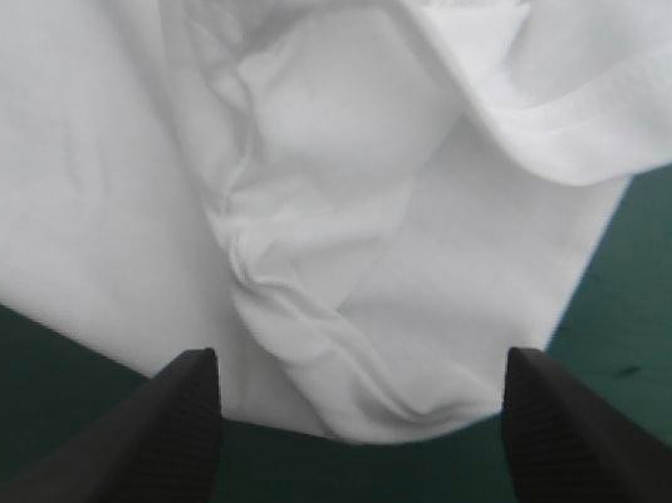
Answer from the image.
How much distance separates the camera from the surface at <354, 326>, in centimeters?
15.9 cm
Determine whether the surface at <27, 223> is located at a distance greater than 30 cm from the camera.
no
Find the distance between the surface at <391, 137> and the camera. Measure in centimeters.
15.0 cm
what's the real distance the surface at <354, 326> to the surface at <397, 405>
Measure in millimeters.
22 mm
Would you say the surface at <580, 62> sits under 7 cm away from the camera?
no
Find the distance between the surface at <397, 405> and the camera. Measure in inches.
6.1 in
